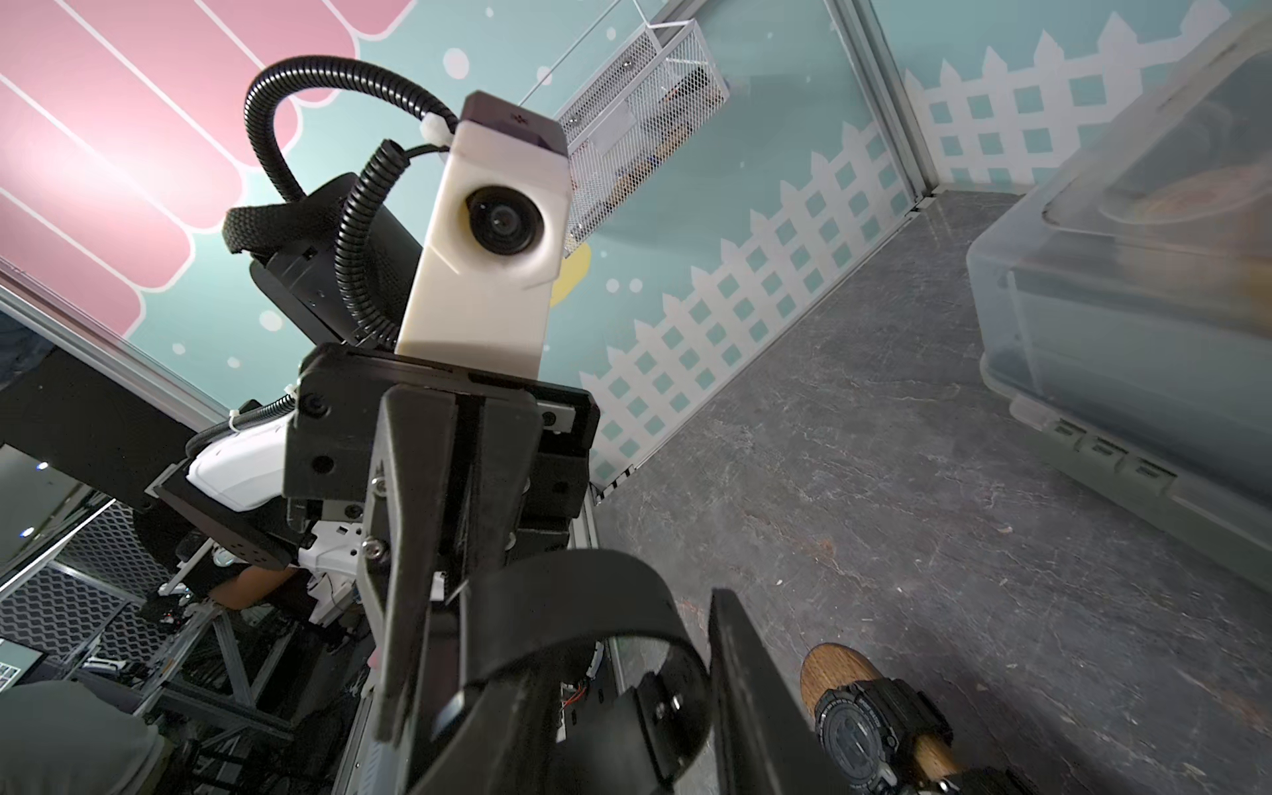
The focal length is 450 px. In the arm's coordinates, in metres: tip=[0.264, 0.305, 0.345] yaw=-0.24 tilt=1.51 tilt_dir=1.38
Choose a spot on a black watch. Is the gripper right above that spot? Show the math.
Black watch: at (872, 716)
Going straight down, the gripper lands at: (628, 639)
Offset right in the picture ~ -0.006 m (as if seen from straight overhead; perspective puts the point's pixel right of the landing spot)
Offset up in the picture ~ 0.071 m (as if seen from straight overhead; perspective puts the point's pixel below the landing spot)
Picture right, in the arm's axes = (cos(yaw), sin(yaw)) = (cos(-0.24), sin(-0.24)) = (0.971, -0.238)
Picture up, in the arm's axes = (-sin(yaw), cos(yaw)) = (0.238, 0.971)
Move = offset right * picture right + offset up * picture up = -0.006 * (0.971, -0.238) + 0.071 * (0.238, 0.971) = (0.011, 0.070) m
Goal = tip + move = (0.264, 0.305) + (0.011, 0.070) = (0.275, 0.375) m
Distance to move = sqrt(0.011**2 + 0.070**2) = 0.071 m
Lined up (within 0.02 m)? 0.071 >= 0.02, so no
